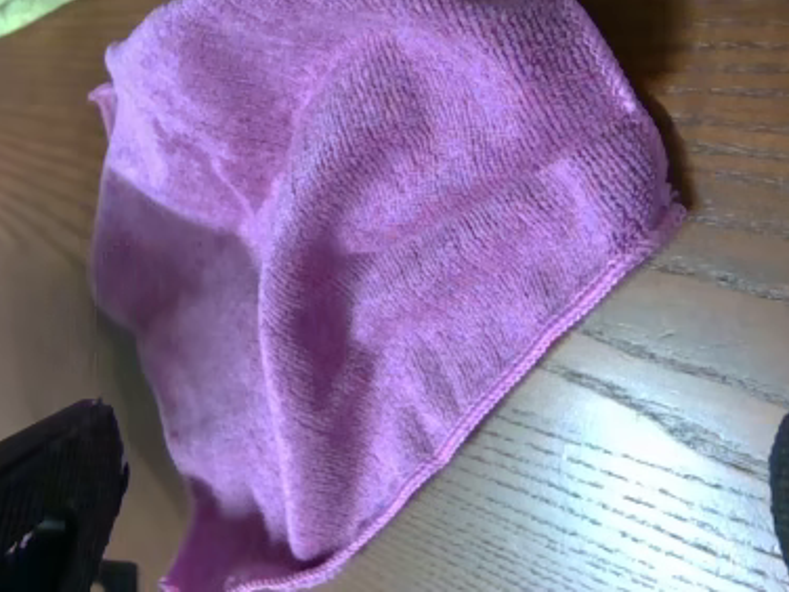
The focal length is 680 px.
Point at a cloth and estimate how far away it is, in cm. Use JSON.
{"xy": [389, 200], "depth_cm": 20.3}
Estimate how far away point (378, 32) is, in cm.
17.6
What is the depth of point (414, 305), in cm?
22.2
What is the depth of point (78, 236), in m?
0.380
